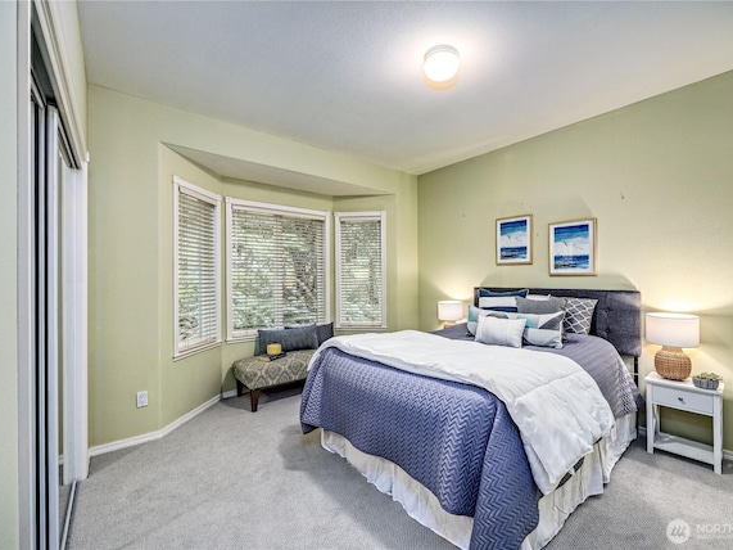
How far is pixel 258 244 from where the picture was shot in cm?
416

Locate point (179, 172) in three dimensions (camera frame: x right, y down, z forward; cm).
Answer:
(-168, -92, 317)

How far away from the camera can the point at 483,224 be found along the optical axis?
4081 mm

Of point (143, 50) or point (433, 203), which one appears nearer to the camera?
point (143, 50)

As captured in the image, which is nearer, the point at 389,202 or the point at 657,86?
the point at 657,86

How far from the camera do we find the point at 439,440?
1661 millimetres

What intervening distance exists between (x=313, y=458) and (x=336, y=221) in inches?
118

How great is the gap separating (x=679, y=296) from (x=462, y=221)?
87.1 inches

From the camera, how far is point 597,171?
10.3 feet

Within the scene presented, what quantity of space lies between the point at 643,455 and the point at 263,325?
12.2 feet

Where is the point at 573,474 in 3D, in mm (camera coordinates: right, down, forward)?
(1080, 1041, 1807)

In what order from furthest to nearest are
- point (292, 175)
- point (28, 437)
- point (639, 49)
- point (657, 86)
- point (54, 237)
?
point (292, 175) > point (657, 86) > point (639, 49) > point (54, 237) > point (28, 437)

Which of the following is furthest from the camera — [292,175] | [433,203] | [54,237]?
[433,203]

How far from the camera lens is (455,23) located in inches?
78.1

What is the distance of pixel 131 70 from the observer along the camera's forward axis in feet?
8.12

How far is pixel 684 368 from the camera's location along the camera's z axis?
244 cm

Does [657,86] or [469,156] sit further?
[469,156]

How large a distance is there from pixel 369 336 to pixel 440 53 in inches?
79.3

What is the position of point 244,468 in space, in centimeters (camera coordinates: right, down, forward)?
(-83, 132, 241)

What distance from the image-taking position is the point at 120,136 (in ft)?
8.94

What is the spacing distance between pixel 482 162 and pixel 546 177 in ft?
2.70

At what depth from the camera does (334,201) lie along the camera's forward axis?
15.6 ft

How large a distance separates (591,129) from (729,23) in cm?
117
